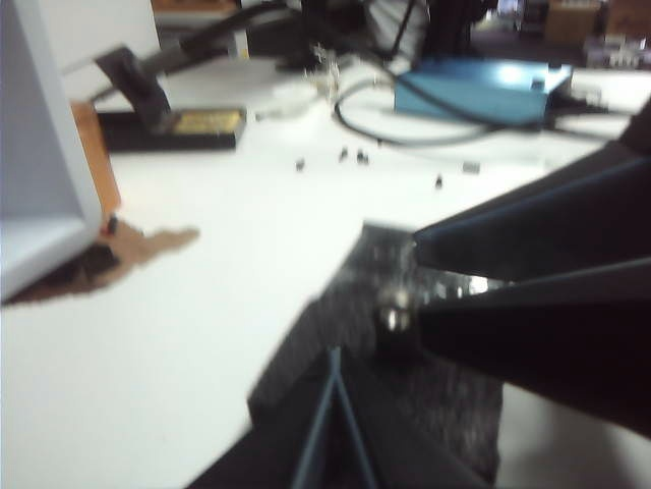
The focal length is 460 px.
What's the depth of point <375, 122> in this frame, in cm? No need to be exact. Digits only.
43
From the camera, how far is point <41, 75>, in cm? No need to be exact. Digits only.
21
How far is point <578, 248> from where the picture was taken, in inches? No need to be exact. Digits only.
4
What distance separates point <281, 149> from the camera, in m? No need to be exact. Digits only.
0.38
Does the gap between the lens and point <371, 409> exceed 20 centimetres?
no
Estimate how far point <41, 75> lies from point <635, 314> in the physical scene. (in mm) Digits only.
240
